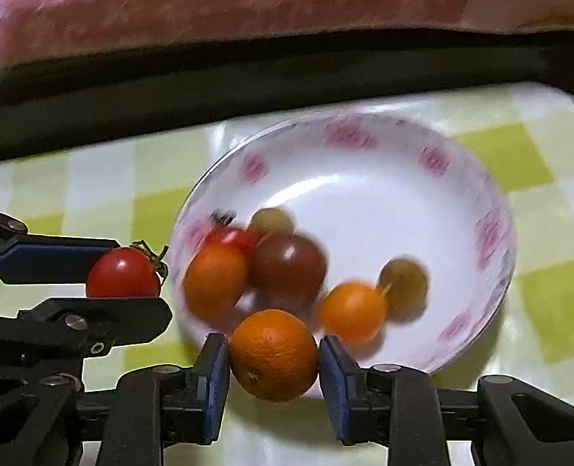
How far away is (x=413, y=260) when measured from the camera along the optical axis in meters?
0.249

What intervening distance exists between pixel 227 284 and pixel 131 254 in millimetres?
65

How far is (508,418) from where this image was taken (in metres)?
0.075

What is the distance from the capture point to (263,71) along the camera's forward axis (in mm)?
346

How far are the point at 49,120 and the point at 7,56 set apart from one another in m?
0.064

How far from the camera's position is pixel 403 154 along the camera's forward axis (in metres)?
0.304

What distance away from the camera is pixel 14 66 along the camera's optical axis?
1.179 ft

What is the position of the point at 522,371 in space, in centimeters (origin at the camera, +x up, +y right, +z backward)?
(-7.0, 11.8, -23.0)

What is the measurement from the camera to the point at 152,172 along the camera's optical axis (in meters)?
0.350

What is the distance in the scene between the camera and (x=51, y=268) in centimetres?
17.6

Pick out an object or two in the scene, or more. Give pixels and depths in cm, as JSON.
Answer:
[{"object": "green-and-white checked cloth", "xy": [570, 282], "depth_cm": 25.2}]

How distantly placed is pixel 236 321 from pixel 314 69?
0.186m

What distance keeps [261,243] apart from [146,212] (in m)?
0.116

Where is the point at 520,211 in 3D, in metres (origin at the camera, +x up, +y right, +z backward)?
(0.013, 0.141, -0.287)

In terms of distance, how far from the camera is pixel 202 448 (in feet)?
0.771

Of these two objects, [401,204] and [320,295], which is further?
[401,204]

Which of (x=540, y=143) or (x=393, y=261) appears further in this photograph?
(x=540, y=143)

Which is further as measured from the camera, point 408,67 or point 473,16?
point 408,67
